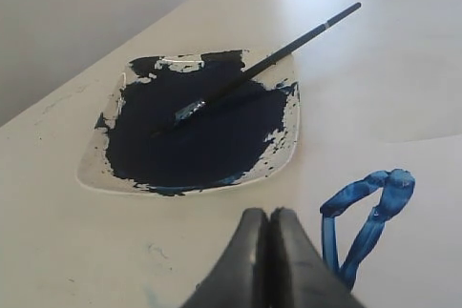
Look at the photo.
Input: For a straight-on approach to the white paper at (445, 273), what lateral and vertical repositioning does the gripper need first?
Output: Right: 142 millimeters, down: 172 millimeters.
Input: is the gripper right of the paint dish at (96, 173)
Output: Yep.
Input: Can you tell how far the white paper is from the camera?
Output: About 371 millimeters.
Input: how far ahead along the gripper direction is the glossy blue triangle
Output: About 262 millimeters.
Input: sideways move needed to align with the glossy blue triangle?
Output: Right: 93 millimeters.
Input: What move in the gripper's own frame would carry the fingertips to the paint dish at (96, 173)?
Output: Left: 171 millimeters, down: 151 millimeters, forward: 332 millimeters.
